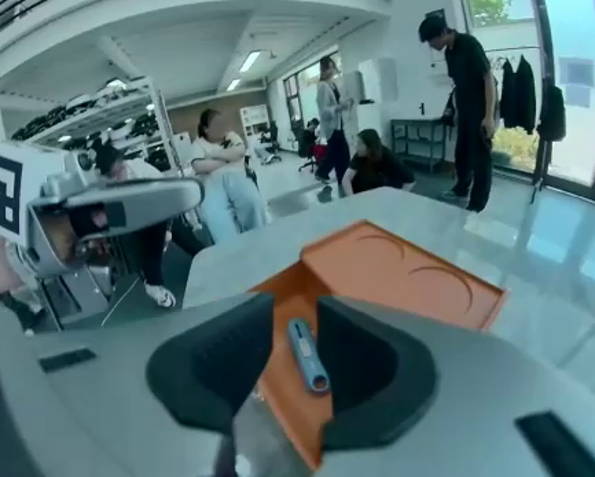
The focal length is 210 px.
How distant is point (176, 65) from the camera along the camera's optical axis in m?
2.656

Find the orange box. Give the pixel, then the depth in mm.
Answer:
(399, 278), 238 mm

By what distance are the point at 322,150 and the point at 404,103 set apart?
1.957m

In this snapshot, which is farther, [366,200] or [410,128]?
[410,128]

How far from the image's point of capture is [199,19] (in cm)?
154.9

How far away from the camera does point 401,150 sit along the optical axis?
9.093 feet

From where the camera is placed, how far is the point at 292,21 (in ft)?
6.932

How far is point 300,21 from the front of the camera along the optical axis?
216.1 centimetres

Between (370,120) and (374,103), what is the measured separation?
0.257 meters

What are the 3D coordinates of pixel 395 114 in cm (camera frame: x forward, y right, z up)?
(257.2, 149.2, 180.7)

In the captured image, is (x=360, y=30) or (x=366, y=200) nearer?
(x=366, y=200)

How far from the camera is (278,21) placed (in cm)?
205.5

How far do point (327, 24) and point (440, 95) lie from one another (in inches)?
92.40

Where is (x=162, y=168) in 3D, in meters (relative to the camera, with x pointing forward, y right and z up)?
(1.915, -1.458, 0.698)

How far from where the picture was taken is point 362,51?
2.474 metres

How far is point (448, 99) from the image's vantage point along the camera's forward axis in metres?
1.774

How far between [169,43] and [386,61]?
10.594 feet

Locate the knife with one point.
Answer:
[307, 355]

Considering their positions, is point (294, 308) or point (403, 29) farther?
point (403, 29)
